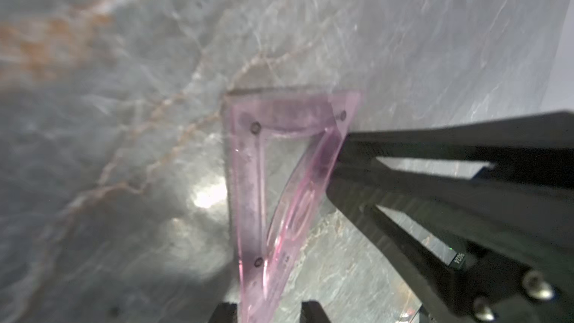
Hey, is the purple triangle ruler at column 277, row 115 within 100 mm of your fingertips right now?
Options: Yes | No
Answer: Yes
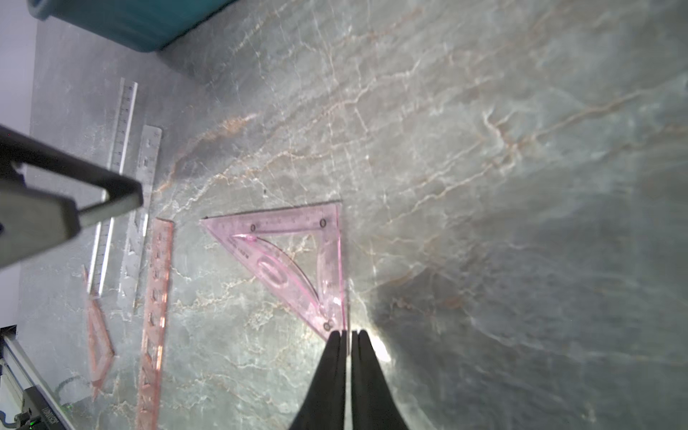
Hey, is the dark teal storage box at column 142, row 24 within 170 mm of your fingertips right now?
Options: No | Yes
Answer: No
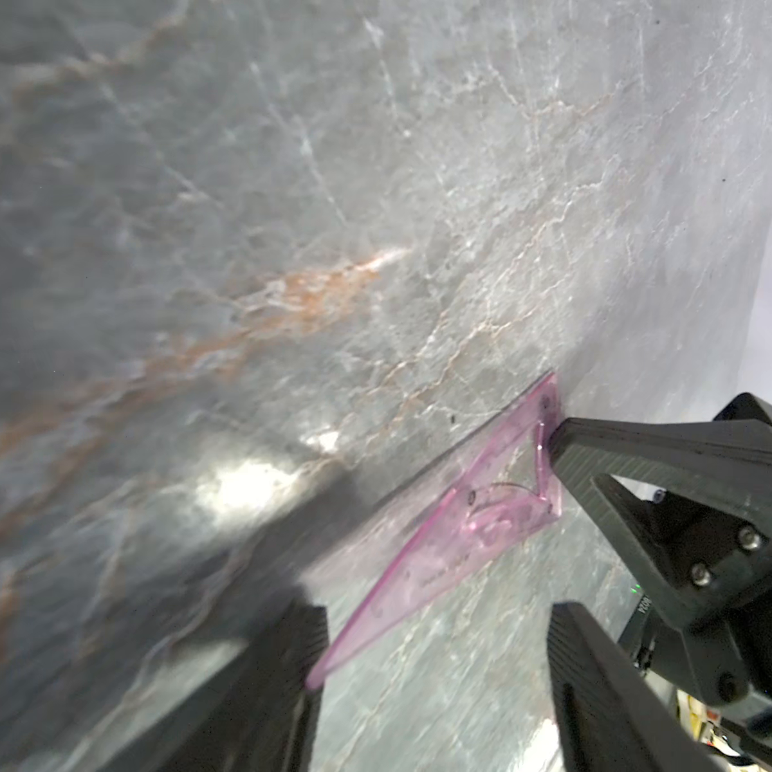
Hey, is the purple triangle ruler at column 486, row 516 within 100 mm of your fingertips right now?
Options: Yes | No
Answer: Yes
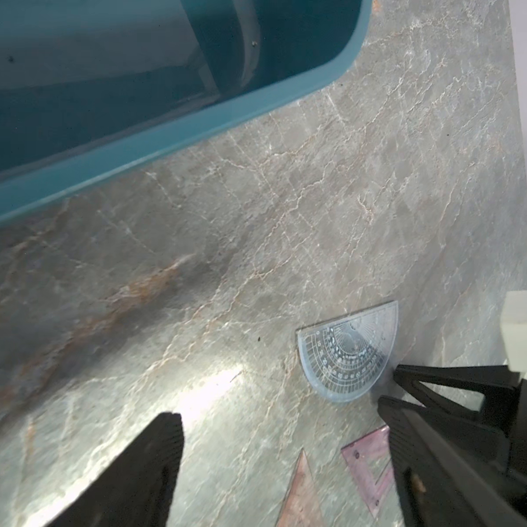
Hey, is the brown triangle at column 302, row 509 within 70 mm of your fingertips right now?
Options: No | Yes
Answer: No
